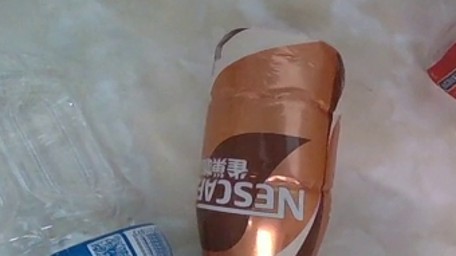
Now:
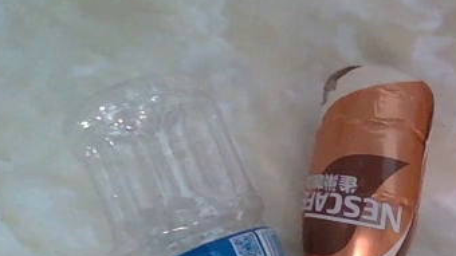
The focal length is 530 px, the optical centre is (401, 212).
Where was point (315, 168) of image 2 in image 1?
[206, 150]
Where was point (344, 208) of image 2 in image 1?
[234, 197]
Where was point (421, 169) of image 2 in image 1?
[330, 144]
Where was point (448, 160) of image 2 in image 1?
[378, 128]
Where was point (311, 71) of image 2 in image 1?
[211, 37]
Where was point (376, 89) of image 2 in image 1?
[264, 55]
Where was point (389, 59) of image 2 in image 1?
[304, 17]
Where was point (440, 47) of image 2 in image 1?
[364, 0]
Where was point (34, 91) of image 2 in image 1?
out of view
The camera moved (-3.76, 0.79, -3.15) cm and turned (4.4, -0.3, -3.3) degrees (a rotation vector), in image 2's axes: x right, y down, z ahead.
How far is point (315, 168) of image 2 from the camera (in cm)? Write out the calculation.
Match in image 1: (206, 150)
Lens distortion: small
Without the rotation = (206, 150) rotated by (-4.4, 0.3, 3.3) degrees = (213, 180)
Parallax in x = 213 - 315 = -102 px
Pixels from centre = 213 - 401 = -188 px
Depth = (focal length · move right - pixels from centre · move ahead) / parallax = (530 · (-3.76) - (-188) · (-3.15)) / (-102) = (-1992.8 - 592.2) / (-102) = -2585 / (-102) = 25.3 cm
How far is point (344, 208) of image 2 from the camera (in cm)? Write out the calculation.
Match in image 1: (234, 197)
Lens distortion: small
Without the rotation = (234, 197) rotated by (-4.4, 0.3, 3.3) degrees = (237, 228)
Parallax in x = 237 - 344 = -107 px
Pixels from centre = 237 - 401 = -164 px
Depth = (focal length · move right - pixels from centre · move ahead) / parallax = (530 · (-3.76) - (-164) · (-3.15)) / (-107) = (-1992.8 - 516.6) / (-107) = -2509.4 / (-107) = 23.5 cm
